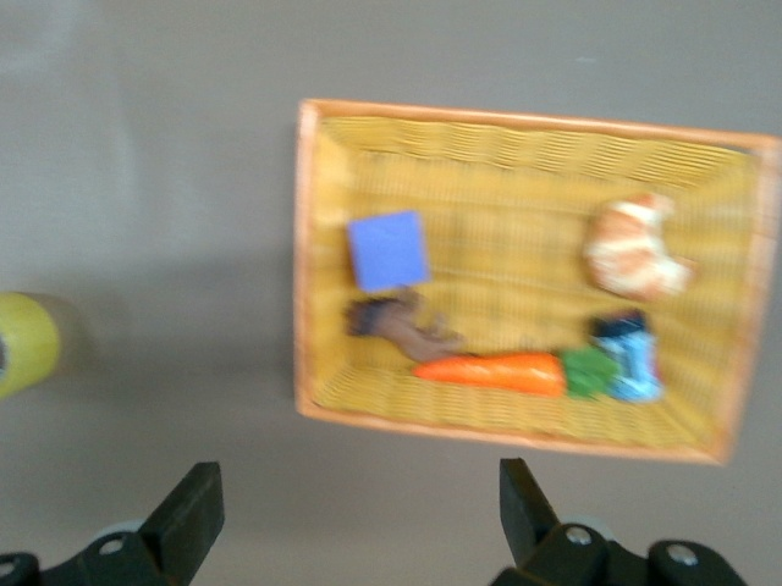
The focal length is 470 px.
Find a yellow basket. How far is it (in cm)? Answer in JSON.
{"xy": [506, 189], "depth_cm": 45.3}
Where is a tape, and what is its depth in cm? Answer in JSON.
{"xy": [28, 329], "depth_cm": 47.6}
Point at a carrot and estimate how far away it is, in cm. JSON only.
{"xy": [535, 372], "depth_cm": 45.1}
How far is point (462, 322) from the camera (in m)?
0.478
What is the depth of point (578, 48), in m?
0.434
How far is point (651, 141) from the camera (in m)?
0.384
